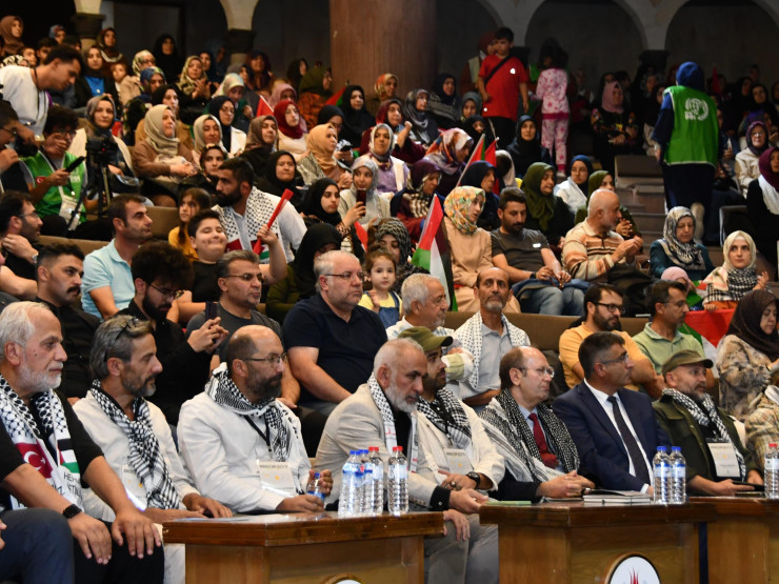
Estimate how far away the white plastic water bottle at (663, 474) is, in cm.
409.8
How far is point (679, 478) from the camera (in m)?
4.109
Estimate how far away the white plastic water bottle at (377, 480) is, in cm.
361.3
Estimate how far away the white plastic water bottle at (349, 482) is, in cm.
359.2
